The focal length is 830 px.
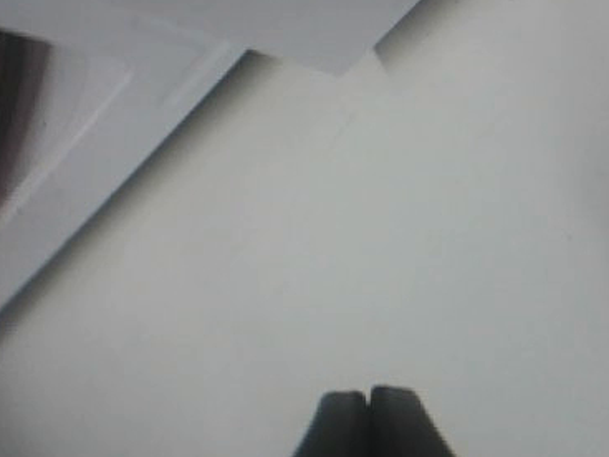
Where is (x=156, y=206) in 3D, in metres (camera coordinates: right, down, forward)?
(-0.057, -0.009, 0.323)

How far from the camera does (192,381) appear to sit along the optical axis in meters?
0.297

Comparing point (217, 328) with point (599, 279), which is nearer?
point (599, 279)

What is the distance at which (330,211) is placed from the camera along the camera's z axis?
0.261 metres

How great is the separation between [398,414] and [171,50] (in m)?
0.131

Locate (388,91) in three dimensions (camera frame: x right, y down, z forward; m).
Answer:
(0.025, -0.041, 0.249)

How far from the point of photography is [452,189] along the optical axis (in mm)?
229

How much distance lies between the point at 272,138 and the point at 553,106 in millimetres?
105

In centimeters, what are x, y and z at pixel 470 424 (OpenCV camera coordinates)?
(4.4, 5.2, 21.7)

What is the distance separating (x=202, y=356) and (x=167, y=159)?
7.8 cm

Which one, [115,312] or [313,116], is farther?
[115,312]

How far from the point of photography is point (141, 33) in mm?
200

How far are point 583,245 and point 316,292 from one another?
0.297 feet

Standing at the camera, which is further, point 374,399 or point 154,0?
point 154,0

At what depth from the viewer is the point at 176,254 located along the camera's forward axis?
311mm

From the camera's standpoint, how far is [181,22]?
7.89 inches

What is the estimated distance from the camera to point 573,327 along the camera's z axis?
20.0 centimetres

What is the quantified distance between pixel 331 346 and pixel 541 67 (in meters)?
0.104

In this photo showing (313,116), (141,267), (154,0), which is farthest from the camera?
(141,267)

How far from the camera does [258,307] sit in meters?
0.279

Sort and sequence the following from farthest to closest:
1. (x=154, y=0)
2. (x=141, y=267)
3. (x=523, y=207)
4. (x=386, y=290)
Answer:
(x=141, y=267)
(x=386, y=290)
(x=523, y=207)
(x=154, y=0)

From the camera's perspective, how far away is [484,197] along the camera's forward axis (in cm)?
22.2

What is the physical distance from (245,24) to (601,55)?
0.089m
